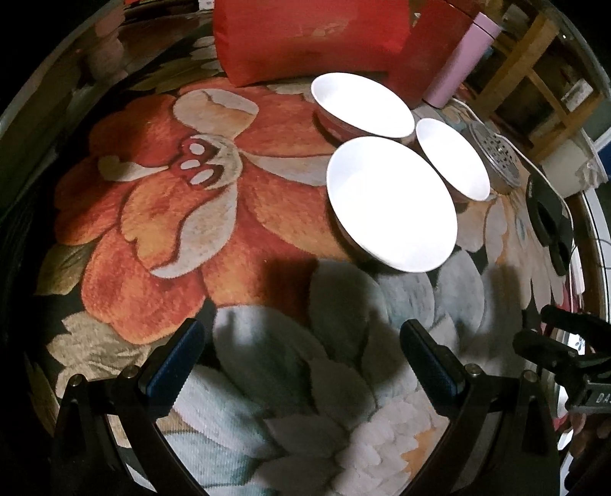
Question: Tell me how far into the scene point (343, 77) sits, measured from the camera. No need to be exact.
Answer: Roughly 0.20 meters from the viewpoint.

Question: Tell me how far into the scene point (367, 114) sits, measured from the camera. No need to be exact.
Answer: Roughly 0.22 meters from the viewpoint.

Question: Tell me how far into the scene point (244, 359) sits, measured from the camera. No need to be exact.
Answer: Roughly 0.15 meters from the viewpoint.

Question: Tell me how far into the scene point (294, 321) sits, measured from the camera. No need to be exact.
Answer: Roughly 0.16 meters from the viewpoint.

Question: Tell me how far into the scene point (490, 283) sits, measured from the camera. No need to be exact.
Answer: Roughly 0.21 meters from the viewpoint.

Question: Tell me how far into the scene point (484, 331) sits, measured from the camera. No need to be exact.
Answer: Roughly 0.19 meters from the viewpoint.

